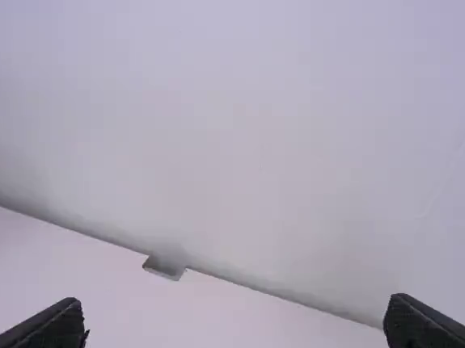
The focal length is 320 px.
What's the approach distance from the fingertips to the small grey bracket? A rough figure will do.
Counting only the direction the gripper points, the small grey bracket is ahead of the jaw tips by 35 cm.
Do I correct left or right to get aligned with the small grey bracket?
The small grey bracket lies to the gripper's left.
